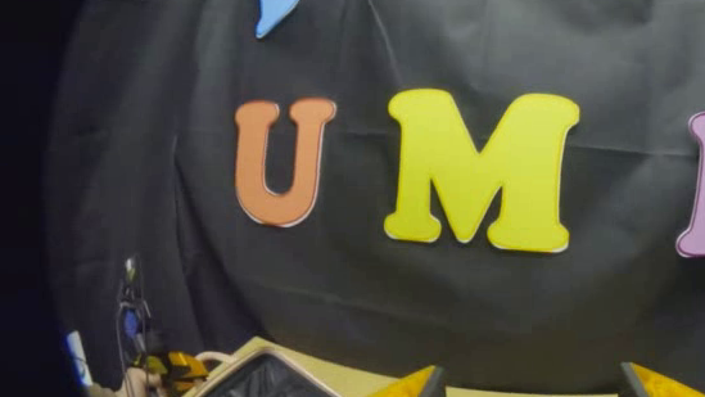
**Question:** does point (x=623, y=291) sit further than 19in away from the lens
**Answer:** yep

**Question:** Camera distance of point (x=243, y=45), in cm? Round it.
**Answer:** The distance between the lens and point (x=243, y=45) is 101cm.

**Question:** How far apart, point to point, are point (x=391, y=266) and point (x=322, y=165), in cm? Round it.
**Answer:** Point (x=391, y=266) and point (x=322, y=165) sit about 28cm from each other.

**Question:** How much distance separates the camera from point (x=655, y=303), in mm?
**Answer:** Measured from the camera, point (x=655, y=303) is 630mm away.

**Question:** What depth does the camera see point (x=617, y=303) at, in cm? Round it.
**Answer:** The z-distance from the camera to point (x=617, y=303) is 66cm.

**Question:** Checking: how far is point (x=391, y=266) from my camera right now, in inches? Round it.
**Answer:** Point (x=391, y=266) is at a depth of 33in.

